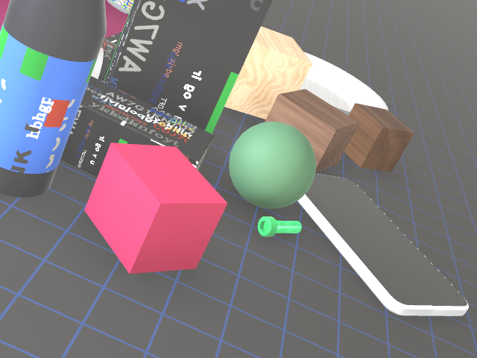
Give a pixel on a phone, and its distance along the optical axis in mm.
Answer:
(379, 250), 499 mm

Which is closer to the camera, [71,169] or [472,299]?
[71,169]

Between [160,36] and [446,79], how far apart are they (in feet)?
2.456

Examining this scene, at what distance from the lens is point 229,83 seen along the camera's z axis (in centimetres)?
47.8

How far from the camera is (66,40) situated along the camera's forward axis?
354 millimetres

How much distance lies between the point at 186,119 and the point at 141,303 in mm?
161

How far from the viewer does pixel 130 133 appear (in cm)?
43.0

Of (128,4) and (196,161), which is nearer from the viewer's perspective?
(196,161)

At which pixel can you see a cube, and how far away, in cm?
(377, 138), 63.2 cm

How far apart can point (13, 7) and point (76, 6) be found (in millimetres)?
31

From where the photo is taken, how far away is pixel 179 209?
369 millimetres

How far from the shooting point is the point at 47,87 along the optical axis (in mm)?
364

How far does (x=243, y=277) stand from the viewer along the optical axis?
417mm

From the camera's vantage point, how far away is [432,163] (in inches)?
29.07

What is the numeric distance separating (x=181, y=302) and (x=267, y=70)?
0.297m

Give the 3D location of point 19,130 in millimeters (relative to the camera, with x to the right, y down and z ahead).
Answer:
(-108, -24, 373)

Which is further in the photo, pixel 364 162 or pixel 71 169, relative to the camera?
pixel 364 162

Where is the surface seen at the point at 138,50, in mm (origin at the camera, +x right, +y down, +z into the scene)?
(-61, -79, 463)

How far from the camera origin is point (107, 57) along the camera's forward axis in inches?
22.30
